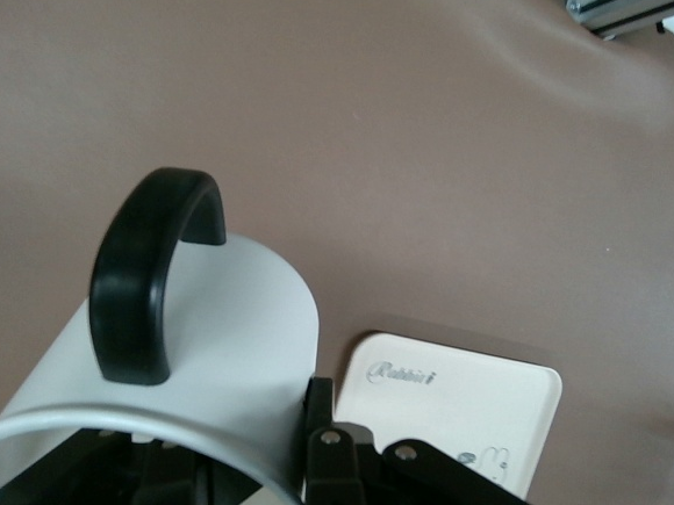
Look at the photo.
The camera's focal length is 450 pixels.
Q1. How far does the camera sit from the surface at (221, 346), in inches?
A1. About 4.6 in from the camera.

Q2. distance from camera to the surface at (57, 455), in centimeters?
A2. The surface at (57, 455) sits about 9.6 cm away.

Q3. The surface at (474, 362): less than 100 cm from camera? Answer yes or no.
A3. Yes

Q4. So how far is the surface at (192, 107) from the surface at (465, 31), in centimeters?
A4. 30.0 cm or so.

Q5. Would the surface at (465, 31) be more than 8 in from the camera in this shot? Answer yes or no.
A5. Yes

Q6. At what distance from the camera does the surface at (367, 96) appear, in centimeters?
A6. 46.2 cm.

